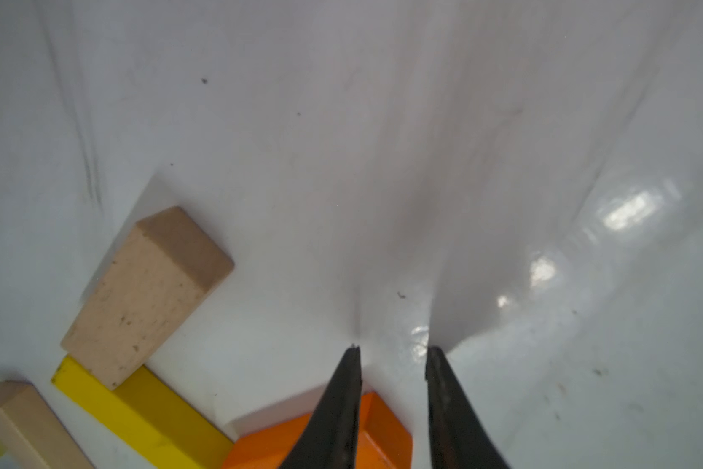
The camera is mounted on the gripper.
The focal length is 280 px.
> how far to strafe and how far to raise or lower to aim at the orange block at <261, 450>
Roughly is fine. Spell it out.
Fifty-six millimetres to the left; fifty-four millimetres down.
> Self-check: in my camera frame, up or down to aim at the beige block at <171, 265>?
Up.
> How far does the hand need to go straight ahead to be even with the beige block at <171, 265>? Roughly is fine. Spell it out.
Five millimetres.
> Determine the left-right offset of the beige block at <171, 265> from the fingertips. Roughly is fine. Spell it out.
Sixty-seven millimetres to the left.
> In this picture, how far from the camera is the orange block at <261, 450>? Roughly is fine. Spell it out.
One hundred twenty-one millimetres.
